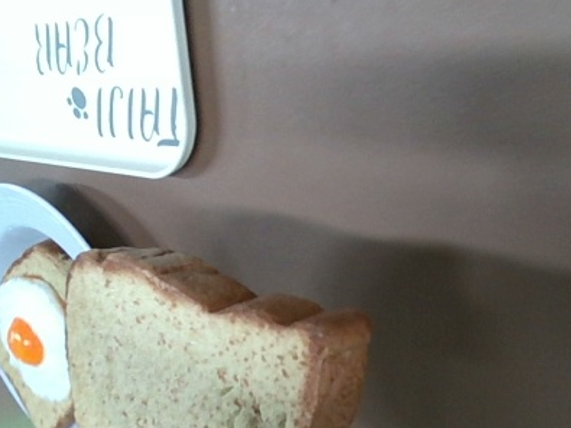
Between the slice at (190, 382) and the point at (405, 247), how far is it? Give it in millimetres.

The vector from the point at (405, 247) to the slice at (190, 382) has a length of 113 mm.

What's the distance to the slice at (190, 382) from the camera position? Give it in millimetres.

The camera depth at the slice at (190, 382) is 169 mm.

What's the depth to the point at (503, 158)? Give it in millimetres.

By my estimate, the point at (503, 158) is 204 mm from the camera.

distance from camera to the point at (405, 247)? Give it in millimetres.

The image puts the point at (405, 247) at a depth of 239 mm.

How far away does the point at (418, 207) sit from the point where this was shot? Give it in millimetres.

The camera sees the point at (418, 207) at a depth of 230 mm.

